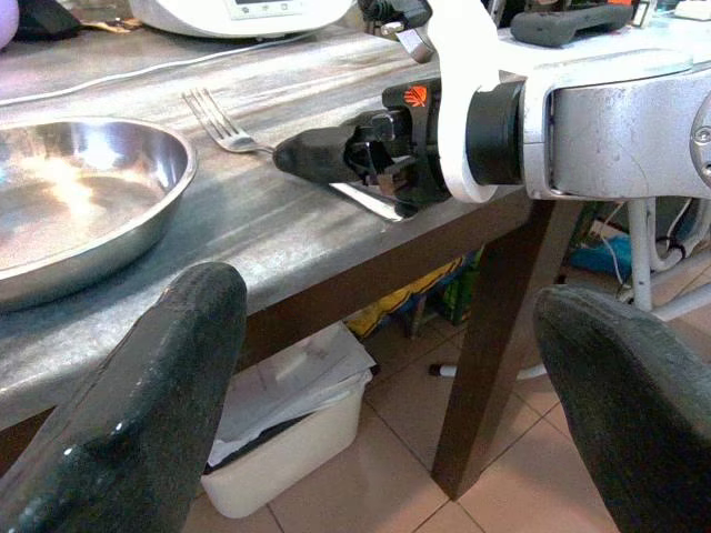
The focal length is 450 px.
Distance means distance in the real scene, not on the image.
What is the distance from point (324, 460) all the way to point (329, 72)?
698mm

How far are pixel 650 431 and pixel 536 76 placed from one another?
0.492ft

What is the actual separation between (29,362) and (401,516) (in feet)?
2.603

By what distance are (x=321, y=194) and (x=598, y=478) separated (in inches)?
8.18

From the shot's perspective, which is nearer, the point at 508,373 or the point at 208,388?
the point at 208,388

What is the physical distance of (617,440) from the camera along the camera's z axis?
73 mm

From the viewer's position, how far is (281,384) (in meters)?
0.709

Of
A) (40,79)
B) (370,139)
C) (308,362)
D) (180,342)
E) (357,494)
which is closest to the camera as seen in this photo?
(180,342)

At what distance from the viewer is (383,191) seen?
233 mm

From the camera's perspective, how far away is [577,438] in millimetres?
87

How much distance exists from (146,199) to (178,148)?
3.3cm

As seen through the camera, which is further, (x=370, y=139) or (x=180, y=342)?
(x=370, y=139)

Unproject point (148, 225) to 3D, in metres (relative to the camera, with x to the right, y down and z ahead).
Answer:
(-0.088, -0.016, 0.185)

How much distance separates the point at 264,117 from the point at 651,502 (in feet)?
1.147

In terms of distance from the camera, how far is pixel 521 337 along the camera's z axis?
1.799 feet

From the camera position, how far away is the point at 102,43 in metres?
0.550

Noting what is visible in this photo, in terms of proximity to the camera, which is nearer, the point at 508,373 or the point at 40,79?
the point at 40,79

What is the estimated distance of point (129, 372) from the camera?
0.062 metres

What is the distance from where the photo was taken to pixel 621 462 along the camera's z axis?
0.238 feet

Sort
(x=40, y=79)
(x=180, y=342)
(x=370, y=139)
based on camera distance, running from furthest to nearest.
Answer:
(x=40, y=79)
(x=370, y=139)
(x=180, y=342)

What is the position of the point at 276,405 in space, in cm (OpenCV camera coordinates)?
(-13.1, 21.5, 68.3)

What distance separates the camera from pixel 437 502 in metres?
0.828

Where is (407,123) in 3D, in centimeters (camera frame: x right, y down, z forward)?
(2.1, -6.5, 21.0)
